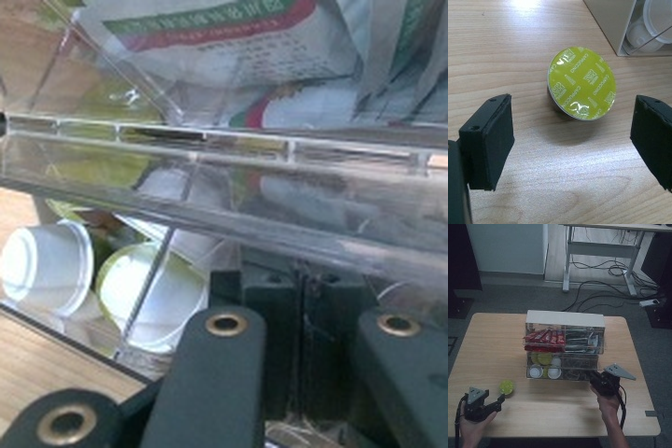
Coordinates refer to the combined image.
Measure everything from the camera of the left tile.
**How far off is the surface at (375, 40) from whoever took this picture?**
12.1 centimeters

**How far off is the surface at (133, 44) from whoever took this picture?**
14.9 centimeters

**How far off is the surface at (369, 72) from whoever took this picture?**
13.1 centimeters

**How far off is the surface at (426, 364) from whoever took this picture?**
6.2 centimeters

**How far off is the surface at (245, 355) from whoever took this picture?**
6.4 centimeters

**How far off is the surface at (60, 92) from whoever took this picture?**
21.8 centimeters

